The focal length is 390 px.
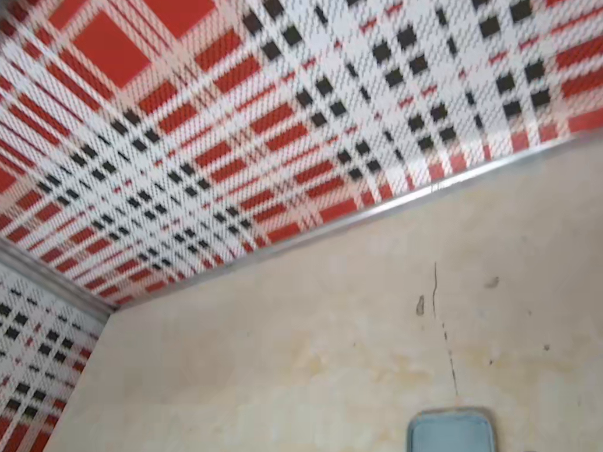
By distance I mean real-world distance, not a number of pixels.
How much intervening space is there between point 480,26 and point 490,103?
90 millimetres

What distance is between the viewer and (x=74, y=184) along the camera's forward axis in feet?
2.239

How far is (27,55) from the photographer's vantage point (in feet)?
1.729

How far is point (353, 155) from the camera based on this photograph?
0.568 metres

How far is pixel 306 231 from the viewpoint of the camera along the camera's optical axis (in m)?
0.676

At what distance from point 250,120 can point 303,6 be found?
159mm

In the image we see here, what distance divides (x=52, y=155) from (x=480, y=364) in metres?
0.665

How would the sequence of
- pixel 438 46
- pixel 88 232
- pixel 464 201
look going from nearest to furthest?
pixel 438 46 → pixel 464 201 → pixel 88 232

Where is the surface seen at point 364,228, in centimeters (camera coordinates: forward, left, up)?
(55.5, -9.1, -0.5)

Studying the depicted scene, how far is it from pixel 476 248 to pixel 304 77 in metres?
0.279

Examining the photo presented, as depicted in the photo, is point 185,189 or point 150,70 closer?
point 150,70

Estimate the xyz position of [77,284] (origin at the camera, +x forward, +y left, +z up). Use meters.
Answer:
(0.903, 0.505, -0.128)

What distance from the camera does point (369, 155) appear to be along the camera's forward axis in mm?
564

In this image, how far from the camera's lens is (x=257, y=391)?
483 mm

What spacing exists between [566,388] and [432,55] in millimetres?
345

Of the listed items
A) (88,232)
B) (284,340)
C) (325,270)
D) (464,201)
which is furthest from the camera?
(88,232)

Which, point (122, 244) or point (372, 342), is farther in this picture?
point (122, 244)

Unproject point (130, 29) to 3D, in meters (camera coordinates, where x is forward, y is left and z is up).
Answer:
(0.485, 0.198, 0.211)

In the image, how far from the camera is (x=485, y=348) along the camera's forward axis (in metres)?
0.348

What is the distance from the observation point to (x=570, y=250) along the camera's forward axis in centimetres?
35.8

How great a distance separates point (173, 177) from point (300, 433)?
16.58 inches

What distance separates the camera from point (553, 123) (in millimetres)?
469

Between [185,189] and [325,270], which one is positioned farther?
[185,189]
